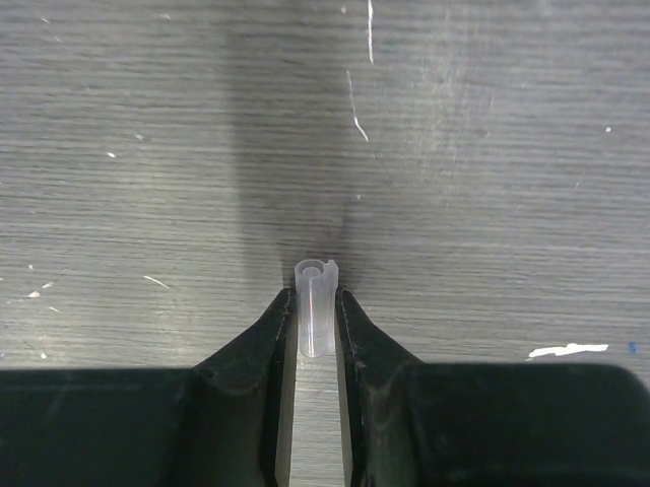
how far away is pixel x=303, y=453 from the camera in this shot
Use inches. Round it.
9
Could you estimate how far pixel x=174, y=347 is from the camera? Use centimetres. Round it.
17
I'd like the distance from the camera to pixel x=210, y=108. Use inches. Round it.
5
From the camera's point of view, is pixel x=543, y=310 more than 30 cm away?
No.
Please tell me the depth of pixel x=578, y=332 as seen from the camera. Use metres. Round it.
0.16
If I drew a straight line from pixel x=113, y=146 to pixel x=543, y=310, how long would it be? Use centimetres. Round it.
16
